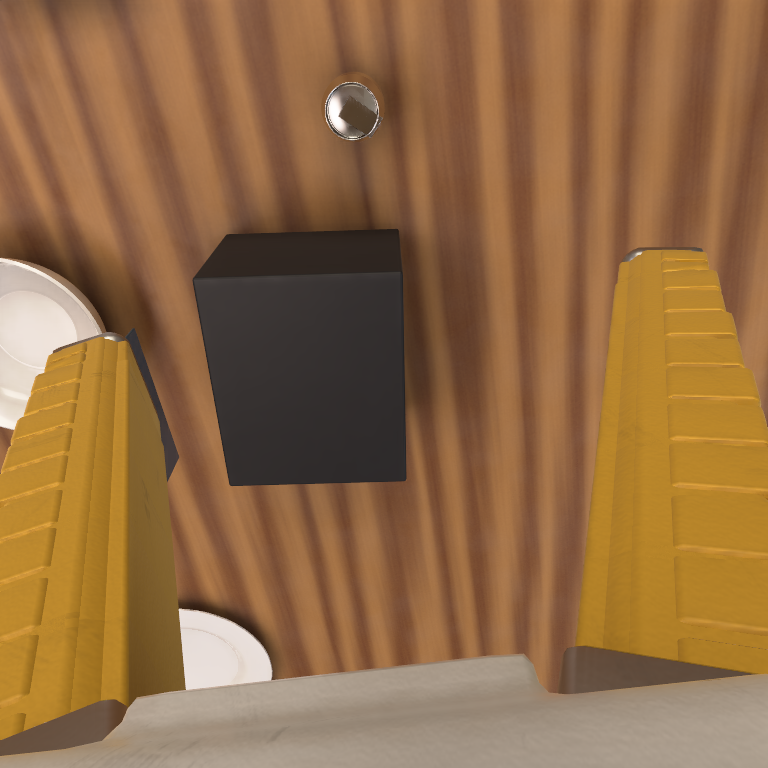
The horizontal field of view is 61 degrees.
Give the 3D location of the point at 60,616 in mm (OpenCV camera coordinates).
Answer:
(-39, 28, 78)

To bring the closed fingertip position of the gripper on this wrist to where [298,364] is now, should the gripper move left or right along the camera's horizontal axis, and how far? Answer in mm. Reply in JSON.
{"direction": "left", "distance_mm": 54}

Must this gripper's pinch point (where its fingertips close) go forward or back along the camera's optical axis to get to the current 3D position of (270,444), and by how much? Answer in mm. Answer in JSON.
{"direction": "forward", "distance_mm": 287}

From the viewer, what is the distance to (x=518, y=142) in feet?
1.490

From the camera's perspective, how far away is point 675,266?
13.9cm

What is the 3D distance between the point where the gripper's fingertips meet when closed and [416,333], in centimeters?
35.8

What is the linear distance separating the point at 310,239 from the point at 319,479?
0.568 ft

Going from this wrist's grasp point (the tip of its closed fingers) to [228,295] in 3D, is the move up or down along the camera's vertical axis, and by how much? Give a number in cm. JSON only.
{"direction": "up", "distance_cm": 4.4}

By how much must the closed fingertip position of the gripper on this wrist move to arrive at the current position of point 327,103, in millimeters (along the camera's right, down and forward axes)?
(-32, -159, 225)

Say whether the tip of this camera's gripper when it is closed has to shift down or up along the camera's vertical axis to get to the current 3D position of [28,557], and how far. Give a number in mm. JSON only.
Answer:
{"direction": "down", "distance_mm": 35}

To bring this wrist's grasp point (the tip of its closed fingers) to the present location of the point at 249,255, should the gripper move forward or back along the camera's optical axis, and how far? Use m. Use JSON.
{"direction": "forward", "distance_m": 0.266}

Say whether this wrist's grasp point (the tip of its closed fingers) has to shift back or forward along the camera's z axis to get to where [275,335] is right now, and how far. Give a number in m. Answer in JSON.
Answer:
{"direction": "forward", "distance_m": 0.247}

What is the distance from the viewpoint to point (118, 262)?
49.4 cm

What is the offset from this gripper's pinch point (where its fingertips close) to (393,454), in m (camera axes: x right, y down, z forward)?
(0.009, 0.061, 0.291)

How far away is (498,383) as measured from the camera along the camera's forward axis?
1.792 ft

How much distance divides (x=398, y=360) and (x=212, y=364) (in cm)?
12.2

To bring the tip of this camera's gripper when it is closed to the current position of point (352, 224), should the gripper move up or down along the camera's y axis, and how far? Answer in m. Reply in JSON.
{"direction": "up", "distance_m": 0.108}

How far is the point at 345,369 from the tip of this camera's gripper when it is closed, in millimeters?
260

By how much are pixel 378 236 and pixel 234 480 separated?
0.672 feet

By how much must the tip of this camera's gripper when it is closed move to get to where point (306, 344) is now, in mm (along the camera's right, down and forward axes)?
(-48, -14, 250)
